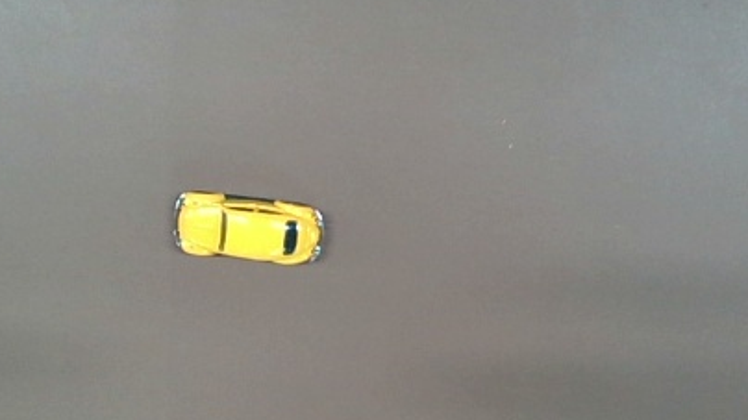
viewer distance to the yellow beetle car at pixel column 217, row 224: 53 cm.
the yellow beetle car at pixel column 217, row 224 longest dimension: 11 cm.
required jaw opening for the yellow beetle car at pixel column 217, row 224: 4 cm.
